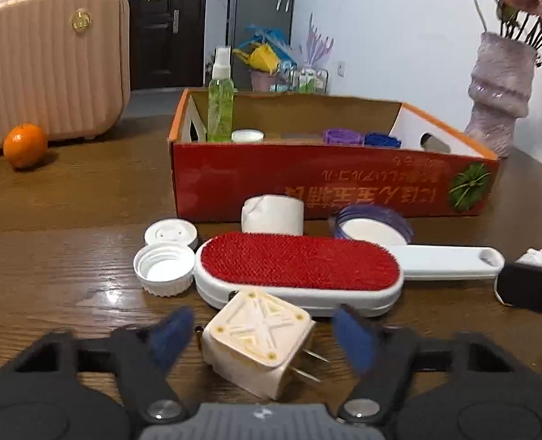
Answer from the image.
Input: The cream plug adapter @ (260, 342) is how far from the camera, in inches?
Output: Approx. 5.7 inches
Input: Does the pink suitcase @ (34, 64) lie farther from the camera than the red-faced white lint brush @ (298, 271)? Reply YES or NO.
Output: YES
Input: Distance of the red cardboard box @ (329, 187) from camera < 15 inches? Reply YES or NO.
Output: YES
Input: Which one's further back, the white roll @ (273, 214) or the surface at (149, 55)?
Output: The surface at (149, 55)
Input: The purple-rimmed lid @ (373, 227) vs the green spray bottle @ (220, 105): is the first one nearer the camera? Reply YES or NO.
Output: YES
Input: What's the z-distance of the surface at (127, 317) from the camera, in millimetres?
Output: Approx. 187 millimetres
